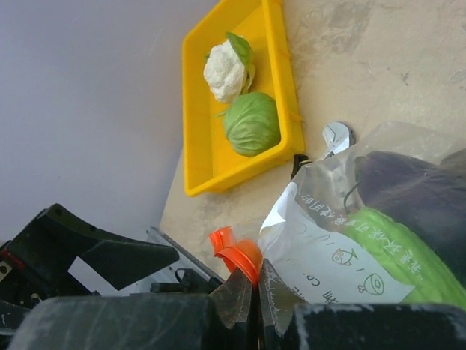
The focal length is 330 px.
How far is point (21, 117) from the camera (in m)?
0.563
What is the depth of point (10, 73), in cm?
53.9
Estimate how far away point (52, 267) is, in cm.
26.2
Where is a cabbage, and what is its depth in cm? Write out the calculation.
Location: (251, 120)
Edges: (245, 94), (257, 155)
Span in pixels = sqrt((257 - 245)**2 + (155 - 94)**2) = 62 px
Physical span ~ 9.3 cm
Depth = focal length * physical span / span in pixels = 330 * 9.3 / 62 = 49.5 cm
